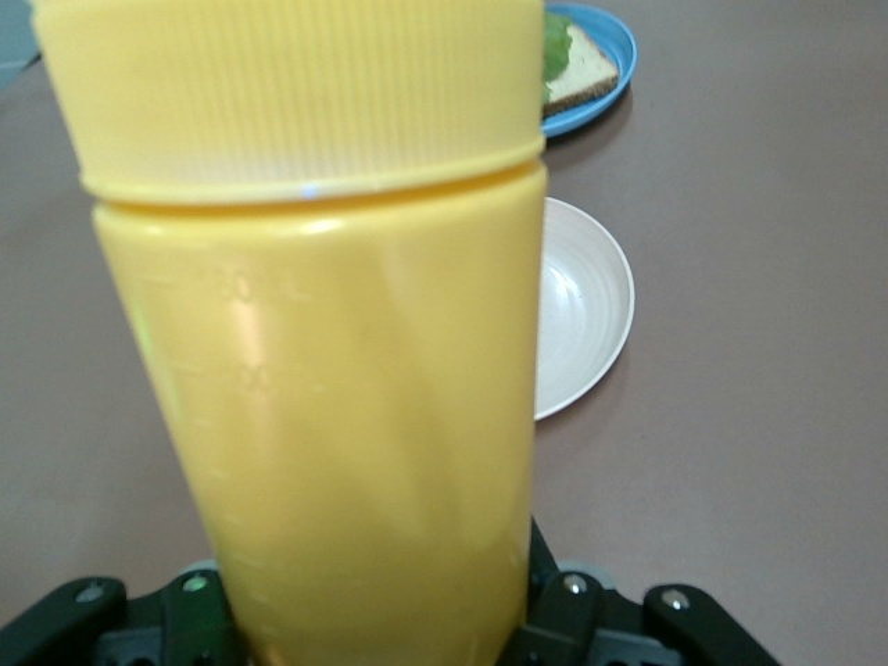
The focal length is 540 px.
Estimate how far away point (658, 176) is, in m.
0.431
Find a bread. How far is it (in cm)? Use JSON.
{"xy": [590, 75], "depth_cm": 48.5}
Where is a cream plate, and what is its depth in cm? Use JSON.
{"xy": [587, 290], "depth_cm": 38.0}
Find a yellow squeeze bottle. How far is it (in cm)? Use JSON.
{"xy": [315, 174], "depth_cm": 6.1}
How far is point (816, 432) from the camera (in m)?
0.306
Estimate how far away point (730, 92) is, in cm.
46.3
